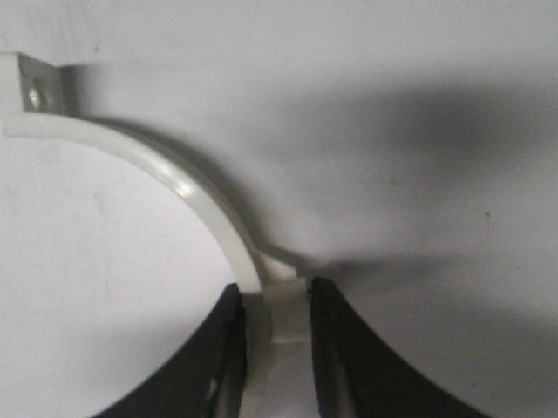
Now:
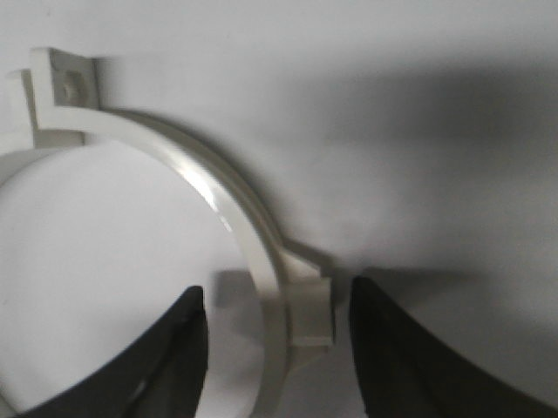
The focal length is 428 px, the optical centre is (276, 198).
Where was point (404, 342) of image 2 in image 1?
on the gripper
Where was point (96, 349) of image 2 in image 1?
out of view
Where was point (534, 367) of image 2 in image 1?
out of view
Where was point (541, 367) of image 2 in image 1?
out of view
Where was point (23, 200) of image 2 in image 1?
out of view
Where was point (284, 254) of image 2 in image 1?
moved
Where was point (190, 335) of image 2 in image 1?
on the gripper
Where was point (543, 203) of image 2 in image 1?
out of view
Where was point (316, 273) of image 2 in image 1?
moved
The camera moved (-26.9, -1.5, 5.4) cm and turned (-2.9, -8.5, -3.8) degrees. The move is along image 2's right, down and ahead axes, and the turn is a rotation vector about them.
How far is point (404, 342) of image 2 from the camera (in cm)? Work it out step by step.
Same point in image 1: it moves with the camera, so can't triangulate
Estimated depth: about 8.1 cm
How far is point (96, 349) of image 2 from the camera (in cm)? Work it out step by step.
Same point in image 1: out of view, so can't triangulate
Estimated depth: about 14.0 cm
